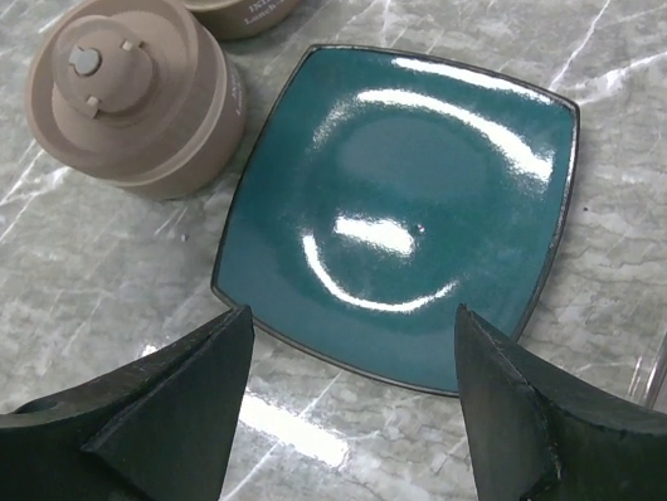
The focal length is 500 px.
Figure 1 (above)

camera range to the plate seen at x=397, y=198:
29 cm.
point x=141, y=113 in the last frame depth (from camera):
29 cm.
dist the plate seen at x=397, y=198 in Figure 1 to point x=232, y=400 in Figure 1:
18 cm.
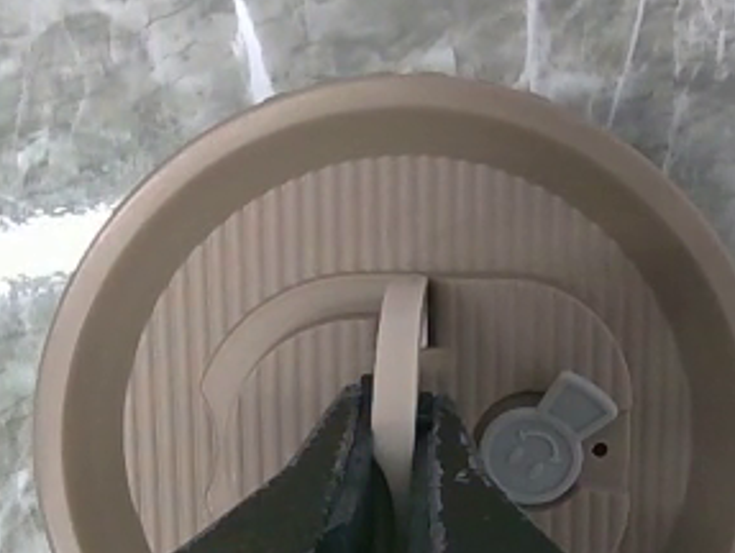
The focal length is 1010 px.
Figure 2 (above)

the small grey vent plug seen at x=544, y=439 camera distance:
15 cm.
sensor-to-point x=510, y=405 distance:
16 cm.
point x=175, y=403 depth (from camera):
16 cm.
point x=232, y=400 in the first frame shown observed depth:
13 cm.
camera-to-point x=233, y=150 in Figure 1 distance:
33 cm.
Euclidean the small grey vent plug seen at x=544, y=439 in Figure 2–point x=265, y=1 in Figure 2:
12 cm.
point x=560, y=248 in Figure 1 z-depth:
27 cm.
